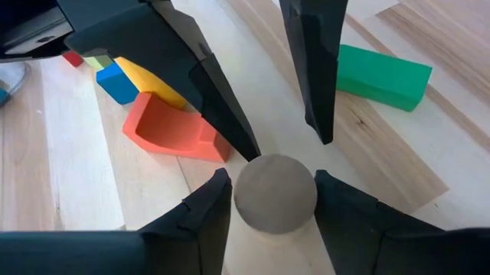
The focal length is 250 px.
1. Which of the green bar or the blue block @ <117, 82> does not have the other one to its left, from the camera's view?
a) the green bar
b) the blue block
b) the blue block
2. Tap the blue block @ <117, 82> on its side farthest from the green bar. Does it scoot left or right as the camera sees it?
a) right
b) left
a) right
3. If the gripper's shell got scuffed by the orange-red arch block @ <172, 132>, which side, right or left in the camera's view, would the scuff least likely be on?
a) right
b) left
a) right
